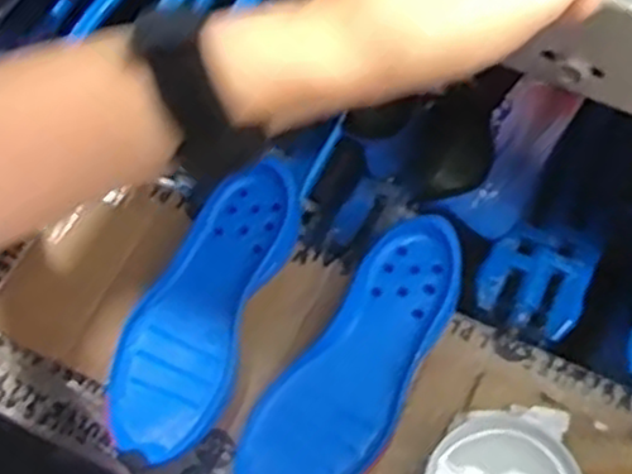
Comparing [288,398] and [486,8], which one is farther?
[288,398]

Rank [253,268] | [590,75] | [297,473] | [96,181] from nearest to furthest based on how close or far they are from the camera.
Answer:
1. [96,181]
2. [590,75]
3. [297,473]
4. [253,268]

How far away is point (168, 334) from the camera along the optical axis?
70.4 cm

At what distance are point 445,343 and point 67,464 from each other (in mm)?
963

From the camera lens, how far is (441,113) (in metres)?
0.779

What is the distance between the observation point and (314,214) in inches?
40.70

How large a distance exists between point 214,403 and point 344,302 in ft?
0.429

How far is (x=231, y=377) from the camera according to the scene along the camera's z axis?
27.26 inches

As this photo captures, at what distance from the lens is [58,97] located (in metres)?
0.279

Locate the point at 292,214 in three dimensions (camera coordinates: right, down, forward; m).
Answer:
(-0.019, -0.019, 0.730)

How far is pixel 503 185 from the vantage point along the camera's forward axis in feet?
2.495

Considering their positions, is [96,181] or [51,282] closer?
[96,181]

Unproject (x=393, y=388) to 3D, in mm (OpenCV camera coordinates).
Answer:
(61, 118, 672)

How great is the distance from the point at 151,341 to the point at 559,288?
36.3 cm

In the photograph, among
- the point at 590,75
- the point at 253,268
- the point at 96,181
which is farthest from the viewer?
the point at 253,268

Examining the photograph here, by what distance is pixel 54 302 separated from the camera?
75.1 centimetres

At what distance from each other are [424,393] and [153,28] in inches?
18.94

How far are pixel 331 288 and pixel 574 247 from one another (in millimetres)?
233

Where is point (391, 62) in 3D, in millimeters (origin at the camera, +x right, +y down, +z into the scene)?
(24, -55, 271)

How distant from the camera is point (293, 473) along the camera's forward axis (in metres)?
0.653

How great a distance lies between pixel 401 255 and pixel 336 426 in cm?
15.0

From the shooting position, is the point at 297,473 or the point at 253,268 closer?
the point at 297,473

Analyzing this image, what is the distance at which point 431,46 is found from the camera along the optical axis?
0.269 m
